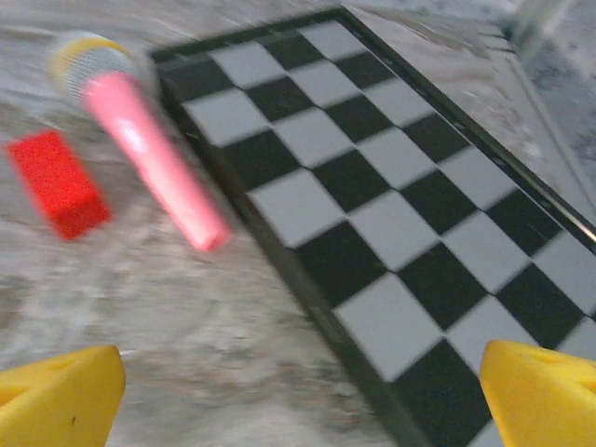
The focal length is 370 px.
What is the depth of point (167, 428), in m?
0.175
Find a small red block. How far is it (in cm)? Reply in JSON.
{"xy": [56, 182], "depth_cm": 20.2}
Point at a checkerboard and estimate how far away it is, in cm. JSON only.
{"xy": [391, 186], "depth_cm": 22.4}
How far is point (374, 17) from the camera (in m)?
0.407
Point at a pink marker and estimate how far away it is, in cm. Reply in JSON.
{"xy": [154, 154], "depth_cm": 22.1}
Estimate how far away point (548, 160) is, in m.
0.353
